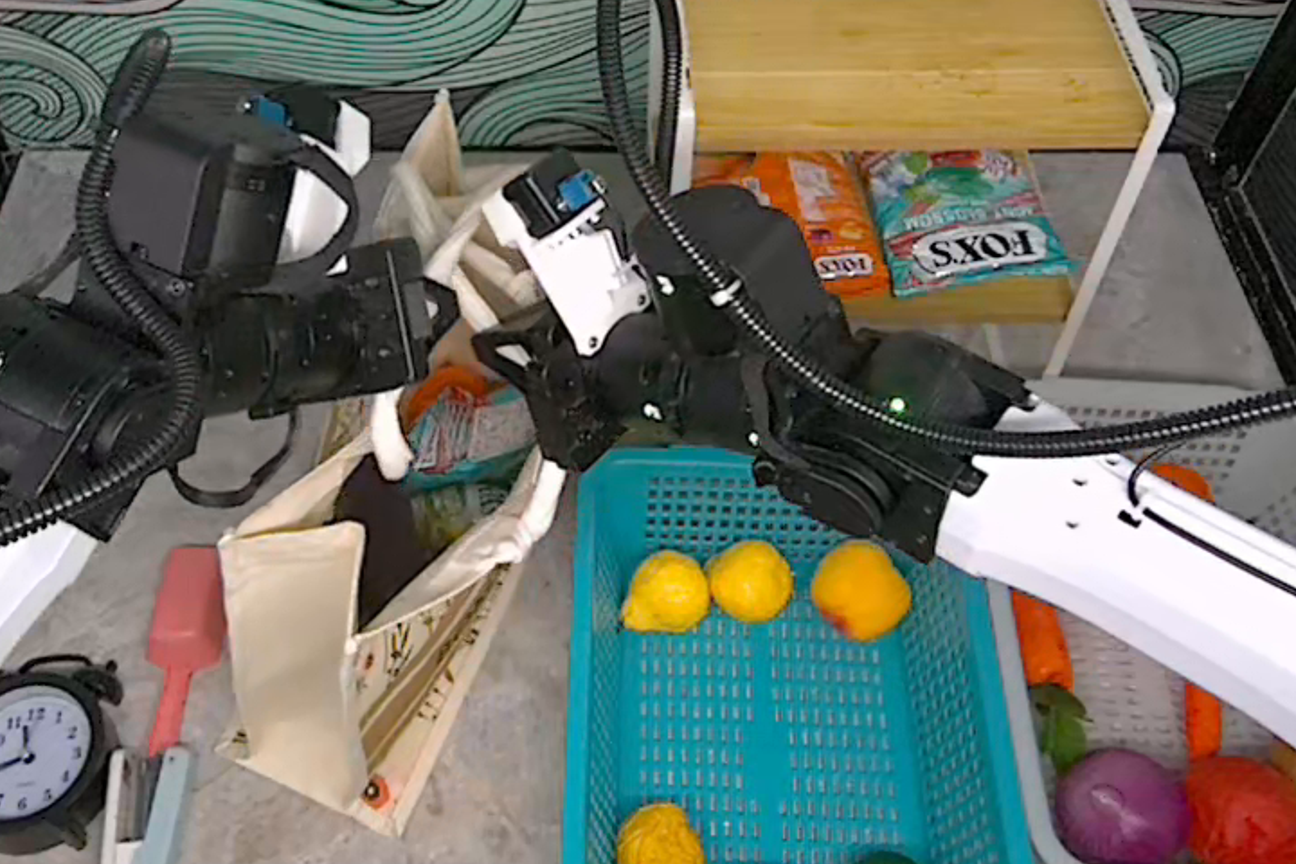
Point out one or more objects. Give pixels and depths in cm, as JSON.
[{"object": "teal plastic basket", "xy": [929, 708], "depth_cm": 86.3}, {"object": "yellow orange peach", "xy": [861, 589], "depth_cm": 90.3}, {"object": "teal Fox's candy bag", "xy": [951, 216], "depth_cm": 93.0}]
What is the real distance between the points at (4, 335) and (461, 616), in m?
0.41
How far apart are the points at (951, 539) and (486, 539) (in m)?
0.26
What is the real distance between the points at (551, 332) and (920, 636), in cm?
41.8
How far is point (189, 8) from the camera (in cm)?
115.2
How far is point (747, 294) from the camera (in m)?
0.52
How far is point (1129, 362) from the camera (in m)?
1.09
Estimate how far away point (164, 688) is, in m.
0.91
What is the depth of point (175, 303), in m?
0.48
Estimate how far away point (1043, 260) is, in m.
0.93
